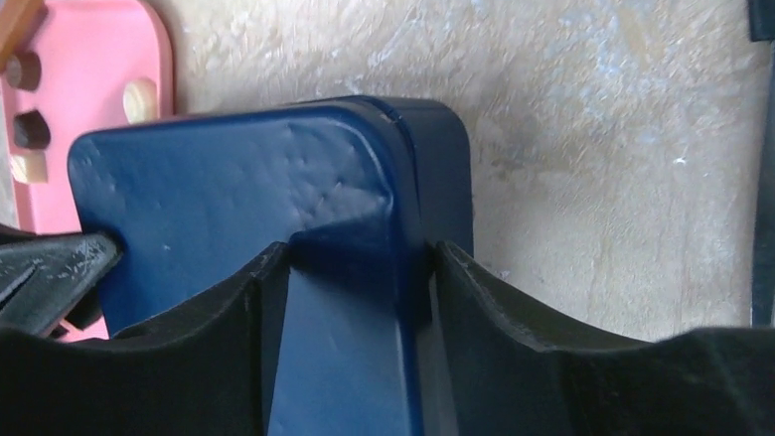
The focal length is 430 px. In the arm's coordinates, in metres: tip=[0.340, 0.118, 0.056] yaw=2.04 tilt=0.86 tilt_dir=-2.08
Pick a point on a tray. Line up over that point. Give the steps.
Tray: at (88, 51)
Spot straight below the gripper: (363, 250)
Offset right in the picture ≈ -0.256 m
Offset up in the picture ≈ 0.090 m
Picture right, in the arm's axes = (cos(yaw), sin(yaw)) = (cos(2.04), sin(2.04)) = (-0.452, 0.892)
Picture up, in the arm's axes = (-sin(yaw), cos(yaw)) = (-0.892, -0.452)
Move = offset right * picture right + offset up * picture up = -0.256 * (-0.452, 0.892) + 0.090 * (-0.892, -0.452) = (0.035, -0.269) m
Target = tip + move = (0.340, 0.118) + (0.035, -0.269) = (0.375, -0.151) m
Length of the move = sqrt(0.035^2 + (-0.269)^2) = 0.271 m
Already lined up (within 0.02 m)? 0.271 >= 0.02, so no
